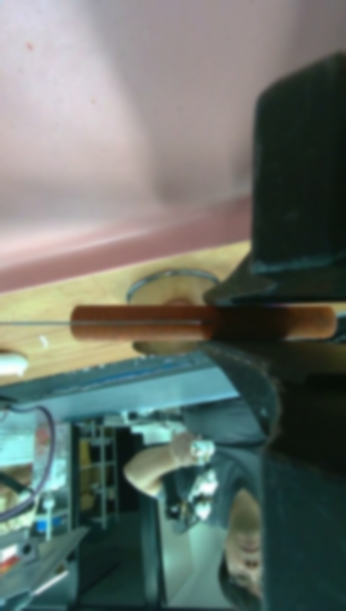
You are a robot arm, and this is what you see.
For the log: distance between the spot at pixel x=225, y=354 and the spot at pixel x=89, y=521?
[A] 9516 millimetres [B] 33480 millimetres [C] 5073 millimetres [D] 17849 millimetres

C

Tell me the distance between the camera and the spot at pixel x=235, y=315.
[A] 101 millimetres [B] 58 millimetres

A

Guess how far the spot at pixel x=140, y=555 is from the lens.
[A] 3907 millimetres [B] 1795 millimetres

A

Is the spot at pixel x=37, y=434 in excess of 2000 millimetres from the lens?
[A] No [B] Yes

A

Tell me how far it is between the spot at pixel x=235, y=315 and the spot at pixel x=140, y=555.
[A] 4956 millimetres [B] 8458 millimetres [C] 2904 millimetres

A

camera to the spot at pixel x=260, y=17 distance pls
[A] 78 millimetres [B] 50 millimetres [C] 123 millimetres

A

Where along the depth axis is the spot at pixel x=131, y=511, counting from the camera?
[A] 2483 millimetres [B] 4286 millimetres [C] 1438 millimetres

B

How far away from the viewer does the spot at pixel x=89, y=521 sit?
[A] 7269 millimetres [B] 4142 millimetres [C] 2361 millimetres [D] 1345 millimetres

B

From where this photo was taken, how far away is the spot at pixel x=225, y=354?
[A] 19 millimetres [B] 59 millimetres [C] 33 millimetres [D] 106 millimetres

D

